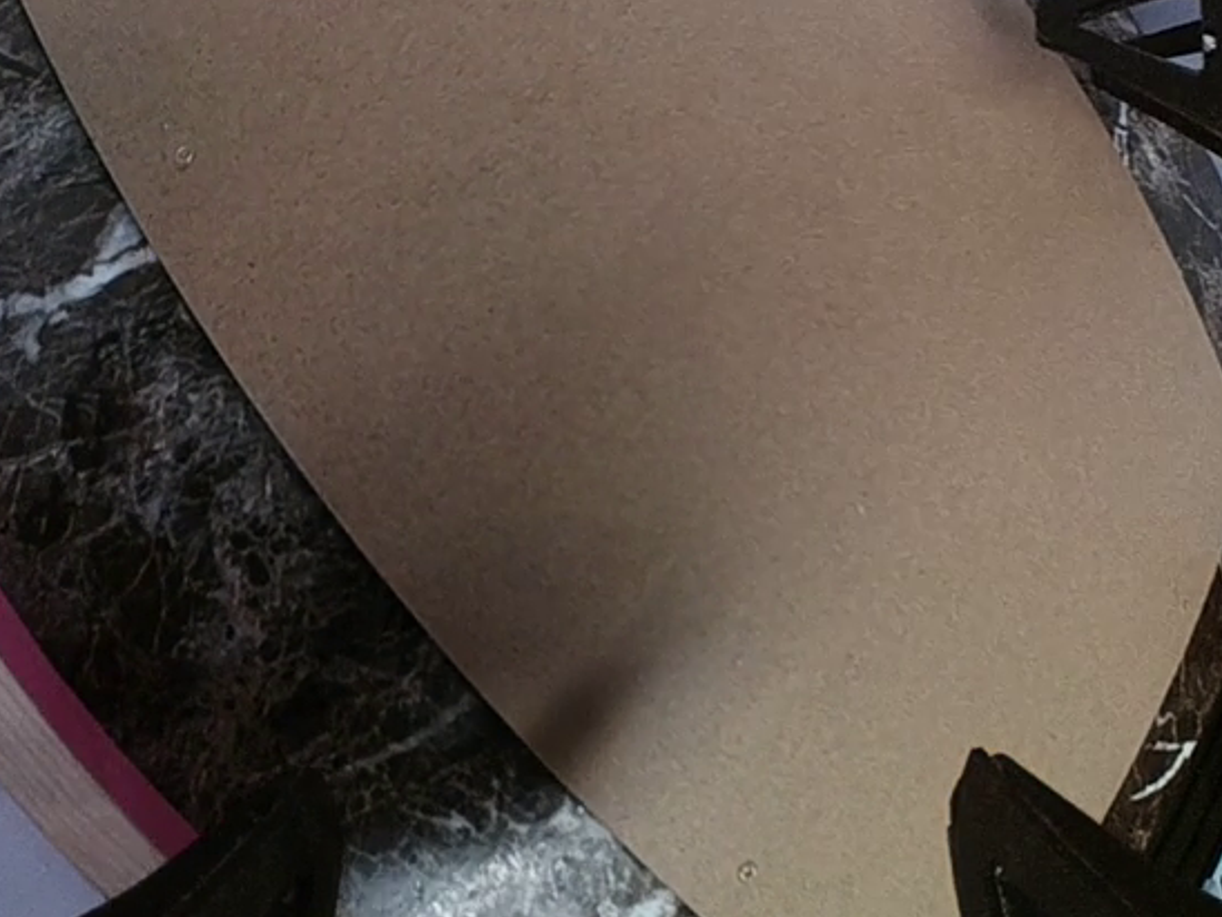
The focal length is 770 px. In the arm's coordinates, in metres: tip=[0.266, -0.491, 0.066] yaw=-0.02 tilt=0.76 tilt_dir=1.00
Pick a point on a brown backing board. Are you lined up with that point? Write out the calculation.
Brown backing board: pixel (661, 239)
Where the gripper would land if lowered vertically: (543, 752)
Error right in the image ≈ 0.025 m
Error up in the image ≈ 0.102 m
Image right, in the arm's axes = (cos(yaw), sin(yaw)) = (cos(-0.02), sin(-0.02)) = (1.000, -0.020)
Image up, in the arm's axes = (-sin(yaw), cos(yaw)) = (0.020, 1.000)
Move = error right * image right + error up * image up = 0.025 * (1.000, -0.020) + 0.102 * (0.020, 1.000) = (0.027, 0.101) m
Goal = tip + move = (0.266, -0.491) + (0.027, 0.101) = (0.293, -0.390) m
Length of the move = sqrt(0.027^2 + 0.101^2) = 0.105 m
Lined up (within 0.02 m)? 0.105 >= 0.02, so no
